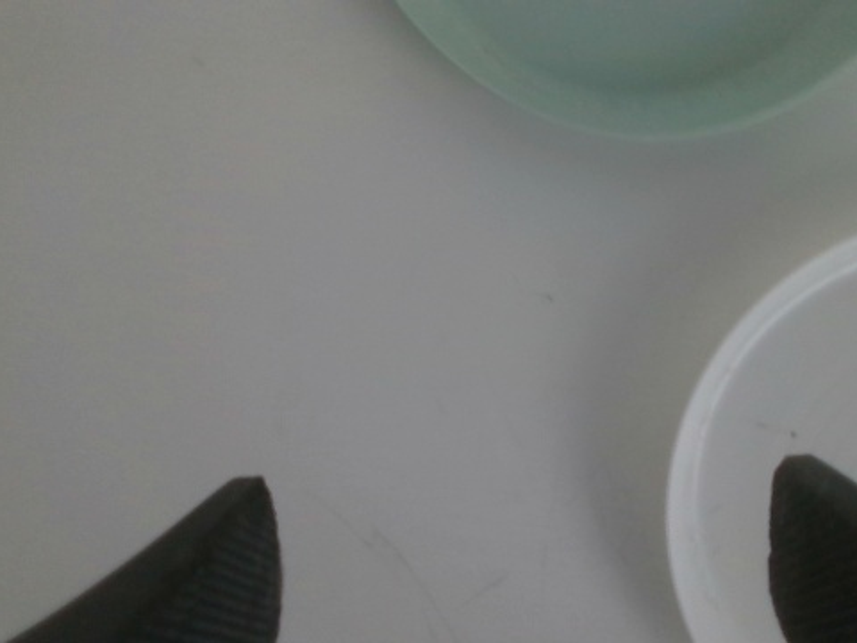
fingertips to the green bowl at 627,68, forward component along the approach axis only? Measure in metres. 0.171
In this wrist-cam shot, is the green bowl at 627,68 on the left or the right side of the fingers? right
